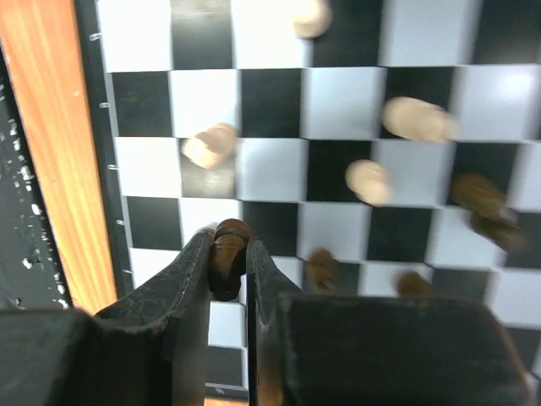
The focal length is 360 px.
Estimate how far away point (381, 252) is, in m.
0.184
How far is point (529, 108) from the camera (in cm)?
15.2
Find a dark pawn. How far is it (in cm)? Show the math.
Location: (478, 194)
Endpoints: (453, 182), (503, 207)
Apparent span = √((503 − 453)² + (207 − 182)²) = 56 px
Physical span ≈ 2.3 cm
Distance from the camera = focal length × physical span / apparent span = 360 × 2.3 / 56 = 14.8 cm
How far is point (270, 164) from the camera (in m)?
0.178
